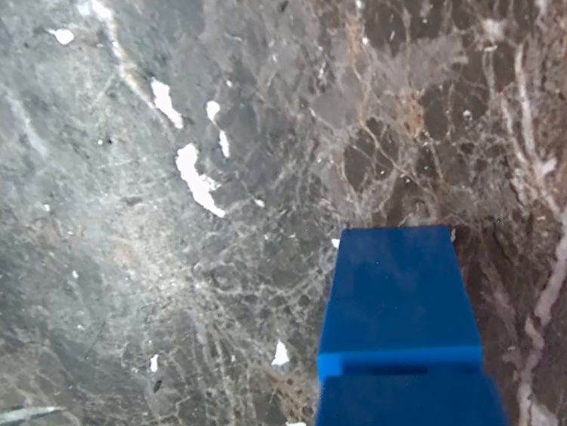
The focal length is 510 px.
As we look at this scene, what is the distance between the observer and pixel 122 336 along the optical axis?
0.583 feet

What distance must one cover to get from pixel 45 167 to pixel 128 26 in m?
0.045

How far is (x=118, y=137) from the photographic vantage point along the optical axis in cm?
15.4

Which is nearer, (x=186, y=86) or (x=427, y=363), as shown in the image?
(x=427, y=363)

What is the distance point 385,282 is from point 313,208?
39 mm

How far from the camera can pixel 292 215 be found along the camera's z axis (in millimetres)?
153

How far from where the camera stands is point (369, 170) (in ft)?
0.471

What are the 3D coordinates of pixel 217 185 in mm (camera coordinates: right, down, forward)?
(-17, -8, 154)

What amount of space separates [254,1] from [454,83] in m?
0.056

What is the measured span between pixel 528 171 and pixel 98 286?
133 millimetres

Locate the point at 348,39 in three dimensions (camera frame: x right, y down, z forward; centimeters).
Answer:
(1.8, -4.3, 13.2)

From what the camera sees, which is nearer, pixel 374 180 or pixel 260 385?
pixel 374 180

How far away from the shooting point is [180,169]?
6.07 inches

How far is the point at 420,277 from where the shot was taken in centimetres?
11.8

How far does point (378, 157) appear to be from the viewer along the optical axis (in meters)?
0.142

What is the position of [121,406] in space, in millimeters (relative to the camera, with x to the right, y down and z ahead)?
(-50, 59, 188)

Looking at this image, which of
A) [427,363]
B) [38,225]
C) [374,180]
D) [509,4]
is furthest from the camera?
[38,225]

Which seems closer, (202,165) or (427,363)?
(427,363)

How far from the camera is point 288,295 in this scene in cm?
16.2

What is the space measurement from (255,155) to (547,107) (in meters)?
0.083

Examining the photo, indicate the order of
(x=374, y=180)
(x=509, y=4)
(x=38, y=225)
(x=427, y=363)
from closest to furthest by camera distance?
(x=427, y=363) < (x=509, y=4) < (x=374, y=180) < (x=38, y=225)

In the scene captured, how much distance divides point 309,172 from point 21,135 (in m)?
0.079

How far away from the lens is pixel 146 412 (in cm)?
18.7
